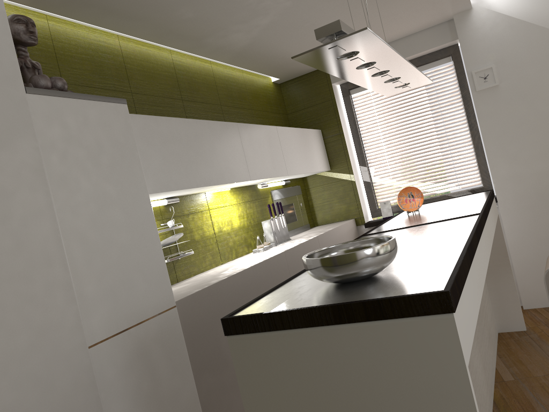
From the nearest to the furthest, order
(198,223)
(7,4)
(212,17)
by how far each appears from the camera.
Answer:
(7,4), (212,17), (198,223)

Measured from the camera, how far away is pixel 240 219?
3.84m

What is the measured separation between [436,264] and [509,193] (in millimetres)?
3117

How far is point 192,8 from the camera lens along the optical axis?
9.23 feet

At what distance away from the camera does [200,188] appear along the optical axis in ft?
9.79

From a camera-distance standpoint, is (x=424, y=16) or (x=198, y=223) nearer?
(x=198, y=223)

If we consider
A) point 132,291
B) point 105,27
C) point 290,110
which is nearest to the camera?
point 132,291

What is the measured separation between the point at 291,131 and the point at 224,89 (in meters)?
0.71

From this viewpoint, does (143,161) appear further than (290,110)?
No

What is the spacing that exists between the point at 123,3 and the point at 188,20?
0.50m

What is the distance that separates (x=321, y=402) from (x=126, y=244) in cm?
116

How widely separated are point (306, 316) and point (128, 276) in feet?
3.45

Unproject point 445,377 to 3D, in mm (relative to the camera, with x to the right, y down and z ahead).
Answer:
(412, 414, 1145)

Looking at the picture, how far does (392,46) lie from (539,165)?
67.3 inches

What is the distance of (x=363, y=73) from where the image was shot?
8.20ft

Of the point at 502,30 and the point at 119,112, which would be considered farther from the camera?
the point at 502,30

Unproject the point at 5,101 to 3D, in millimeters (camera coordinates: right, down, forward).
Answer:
(-972, -378, 1716)

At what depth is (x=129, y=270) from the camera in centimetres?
207

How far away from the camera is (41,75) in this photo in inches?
83.1

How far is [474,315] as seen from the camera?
1.42 metres

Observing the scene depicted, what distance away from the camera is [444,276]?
4.22 ft

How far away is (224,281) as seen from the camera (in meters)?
2.67

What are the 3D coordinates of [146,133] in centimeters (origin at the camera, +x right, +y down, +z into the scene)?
(-69, -39, 256)
